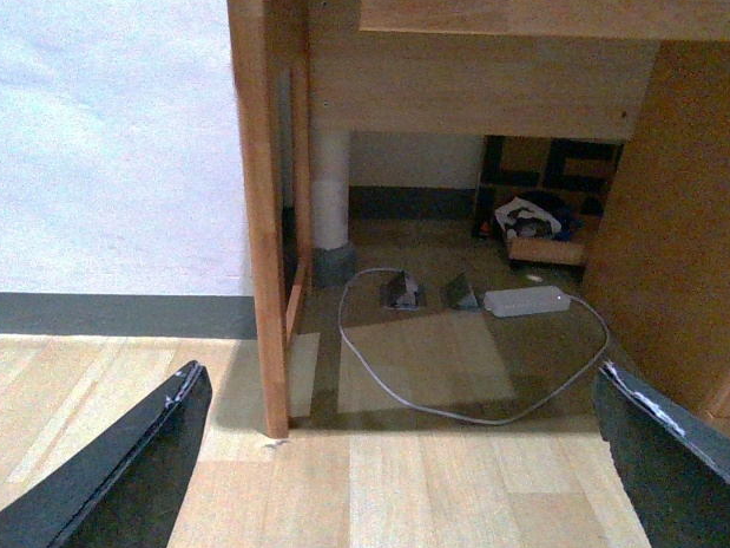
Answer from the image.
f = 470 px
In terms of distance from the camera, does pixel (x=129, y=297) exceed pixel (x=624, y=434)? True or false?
true
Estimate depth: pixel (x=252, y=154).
21 inches
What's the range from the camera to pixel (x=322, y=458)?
29 inches
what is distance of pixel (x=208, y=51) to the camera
29 inches
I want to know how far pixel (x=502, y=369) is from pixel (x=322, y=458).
16 inches
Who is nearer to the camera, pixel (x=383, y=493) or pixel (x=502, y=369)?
pixel (x=383, y=493)
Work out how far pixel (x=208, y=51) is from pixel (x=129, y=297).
21 inches
